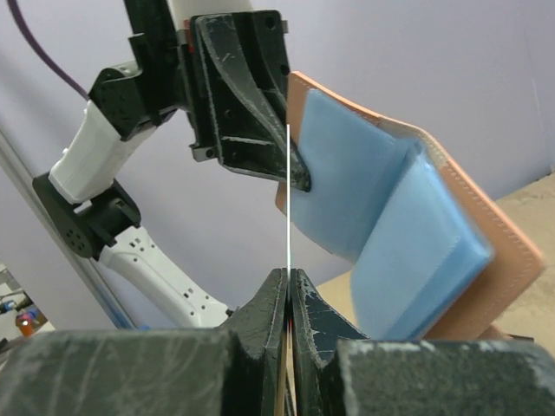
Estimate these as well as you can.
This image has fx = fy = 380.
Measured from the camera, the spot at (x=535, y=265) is twelve centimetres away.
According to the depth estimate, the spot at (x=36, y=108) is seventy-two centimetres from the camera.
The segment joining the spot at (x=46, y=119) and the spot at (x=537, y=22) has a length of ninety-seven centimetres.
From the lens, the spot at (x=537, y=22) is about seventy-two centimetres away.
